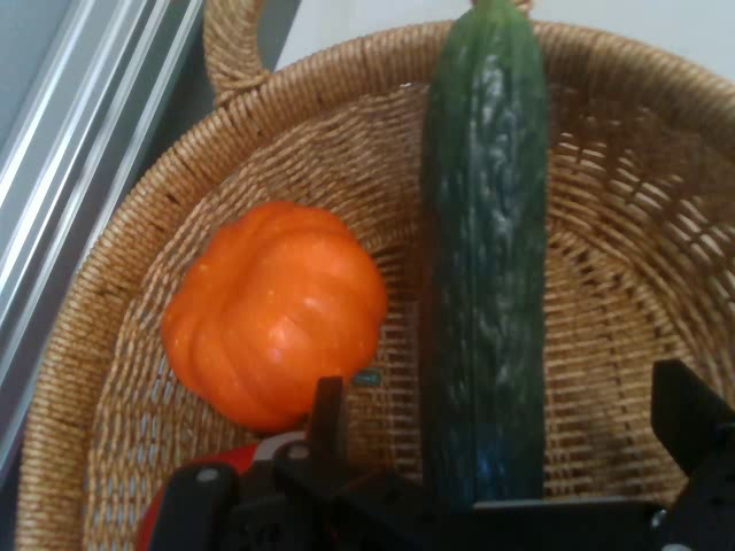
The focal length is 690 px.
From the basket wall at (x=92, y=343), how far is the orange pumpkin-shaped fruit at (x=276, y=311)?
0.071 m
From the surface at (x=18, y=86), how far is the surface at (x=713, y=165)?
0.345 m
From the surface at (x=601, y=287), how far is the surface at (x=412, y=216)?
0.074 m
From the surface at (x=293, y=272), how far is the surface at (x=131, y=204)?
0.063 m
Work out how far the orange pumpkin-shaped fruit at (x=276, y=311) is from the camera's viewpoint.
0.206 m
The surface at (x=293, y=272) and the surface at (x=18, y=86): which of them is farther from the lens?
The surface at (x=18, y=86)
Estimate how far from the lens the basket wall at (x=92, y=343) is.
0.233 m
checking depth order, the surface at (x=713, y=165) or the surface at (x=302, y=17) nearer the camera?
The surface at (x=713, y=165)
